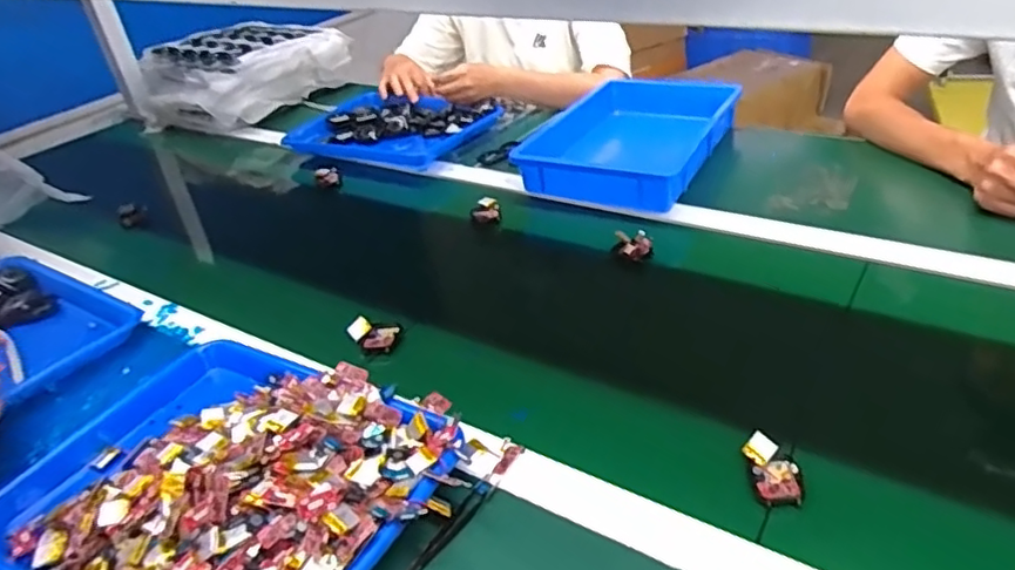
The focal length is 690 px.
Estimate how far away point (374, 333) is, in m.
0.72
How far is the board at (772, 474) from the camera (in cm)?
53.3
